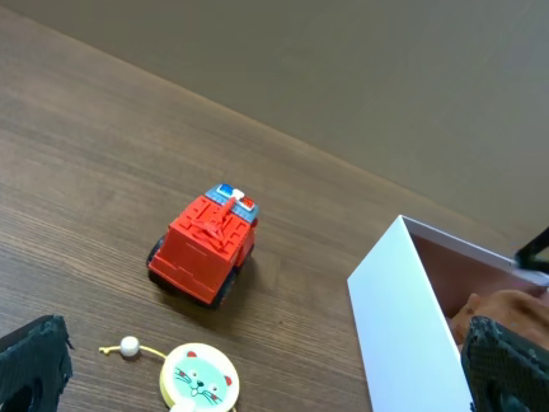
To separate the red toy truck located at (200, 253) from the gripper, is it good advice to move the red toy truck located at (200, 253) toward the camera image's left? Answer: yes
Is the x-value of the small round yellow toy located at (200, 384) larger than that of the brown plush toy located at (516, 309) in the image? Answer: no
Judged from the camera's view, is the sentence 'the red toy truck located at (200, 253) is not on the gripper's right' false or true? Answer: true
If the brown plush toy located at (516, 309) and the small round yellow toy located at (200, 384) traded places in a tray, with the brown plush toy located at (516, 309) moving to where the small round yellow toy located at (200, 384) is, which way in the image would the brown plush toy located at (516, 309) move, right or left? Answer: left
